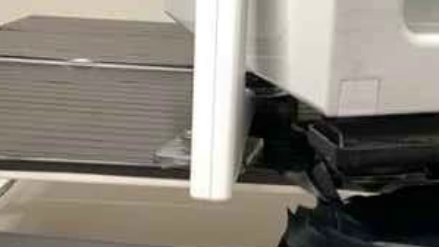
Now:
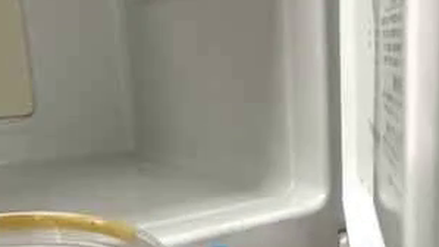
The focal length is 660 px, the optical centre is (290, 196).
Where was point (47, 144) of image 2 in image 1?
out of view
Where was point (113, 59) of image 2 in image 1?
out of view
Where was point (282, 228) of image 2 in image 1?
out of view
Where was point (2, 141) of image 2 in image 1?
out of view
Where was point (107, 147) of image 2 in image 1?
out of view
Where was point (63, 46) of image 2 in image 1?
out of view
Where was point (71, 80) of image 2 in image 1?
out of view
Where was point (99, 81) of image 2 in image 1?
out of view
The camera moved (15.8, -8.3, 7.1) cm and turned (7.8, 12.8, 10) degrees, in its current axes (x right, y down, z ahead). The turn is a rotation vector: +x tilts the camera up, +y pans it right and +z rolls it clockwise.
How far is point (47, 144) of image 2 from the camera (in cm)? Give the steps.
Match in image 1: out of view, so can't triangulate
Depth by eye ≈ 52.9 cm
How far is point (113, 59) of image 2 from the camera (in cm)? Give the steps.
Match in image 1: out of view, so can't triangulate
Depth by eye ≈ 53.9 cm
